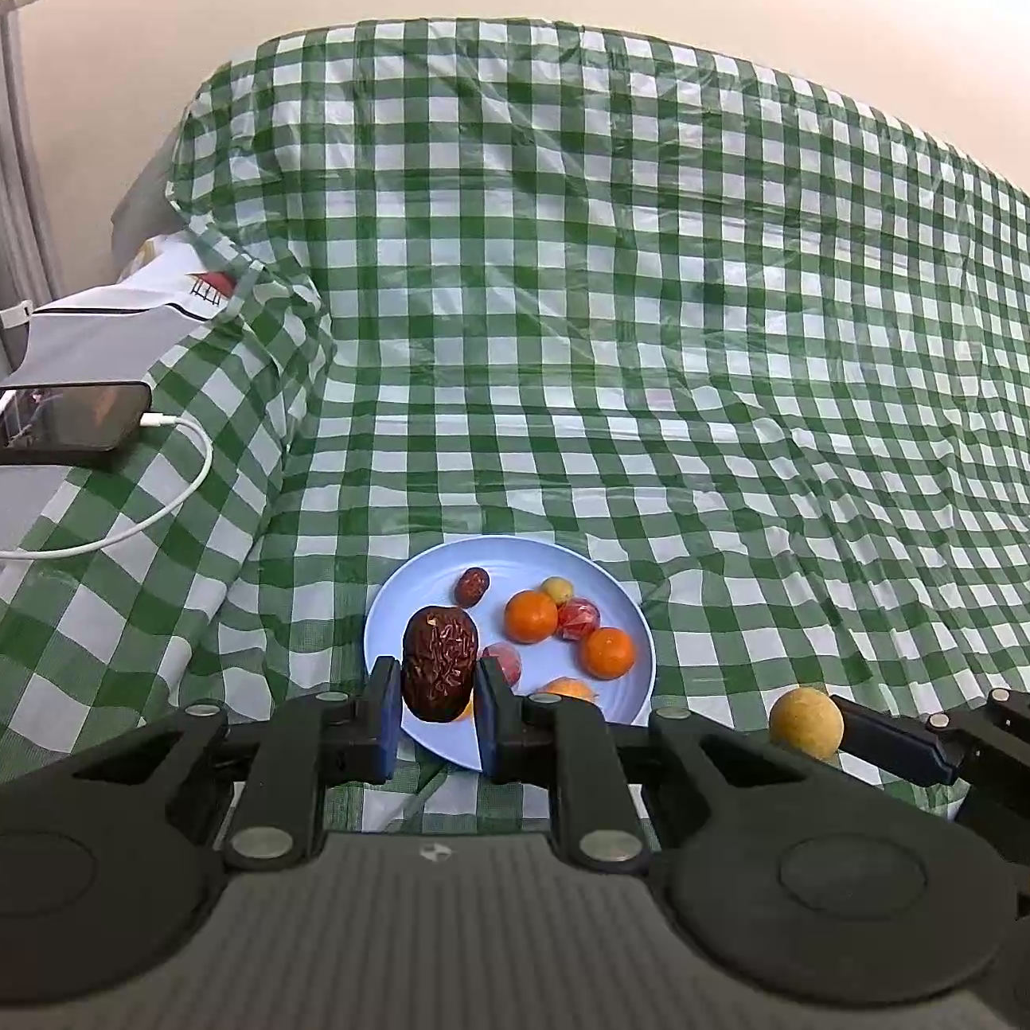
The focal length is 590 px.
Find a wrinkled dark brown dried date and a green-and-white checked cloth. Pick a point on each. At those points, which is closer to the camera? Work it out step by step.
Wrinkled dark brown dried date: at (440, 662), depth ≈ 14.1 cm
Green-and-white checked cloth: at (618, 354), depth ≈ 64.6 cm
Comparison: 14.1 < 64.6
Answer: wrinkled dark brown dried date
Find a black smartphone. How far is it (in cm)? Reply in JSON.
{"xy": [38, 423], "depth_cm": 30.5}
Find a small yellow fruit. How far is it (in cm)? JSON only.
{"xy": [555, 589], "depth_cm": 42.3}
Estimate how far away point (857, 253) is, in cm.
59.2
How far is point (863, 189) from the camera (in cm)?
55.0
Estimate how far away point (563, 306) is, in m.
0.634
